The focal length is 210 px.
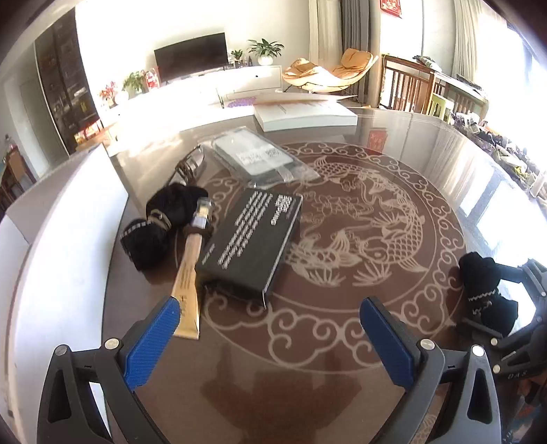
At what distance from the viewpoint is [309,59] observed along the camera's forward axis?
2.09 metres

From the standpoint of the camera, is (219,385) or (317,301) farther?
(317,301)

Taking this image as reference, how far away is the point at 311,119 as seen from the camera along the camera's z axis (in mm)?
393

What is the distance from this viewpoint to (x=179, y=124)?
6.356ft

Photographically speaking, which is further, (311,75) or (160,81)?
(160,81)

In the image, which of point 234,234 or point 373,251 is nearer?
point 234,234

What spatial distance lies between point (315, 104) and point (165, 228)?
0.42 m

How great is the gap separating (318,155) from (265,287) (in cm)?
24.9

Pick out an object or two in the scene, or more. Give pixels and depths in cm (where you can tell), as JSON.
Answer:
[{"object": "white panel", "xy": [65, 255]}, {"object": "flat white box", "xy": [305, 115], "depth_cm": 38.6}, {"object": "black box", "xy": [253, 242], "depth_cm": 16.6}, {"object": "clear plastic packet", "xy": [256, 158]}, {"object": "beige tube", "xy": [187, 287], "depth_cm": 16.6}]

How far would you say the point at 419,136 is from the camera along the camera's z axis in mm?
407

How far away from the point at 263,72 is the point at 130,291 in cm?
280.0

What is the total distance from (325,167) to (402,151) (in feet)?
0.62

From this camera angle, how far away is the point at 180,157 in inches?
13.77

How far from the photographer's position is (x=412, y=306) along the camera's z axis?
15.3 cm

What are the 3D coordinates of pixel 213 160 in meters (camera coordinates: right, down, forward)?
(-0.095, -0.099, 0.326)

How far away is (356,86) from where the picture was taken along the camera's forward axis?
2016 mm

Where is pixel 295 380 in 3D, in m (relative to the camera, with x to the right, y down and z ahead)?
(0.017, 0.114, 0.124)

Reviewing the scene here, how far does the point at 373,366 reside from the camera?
0.12m
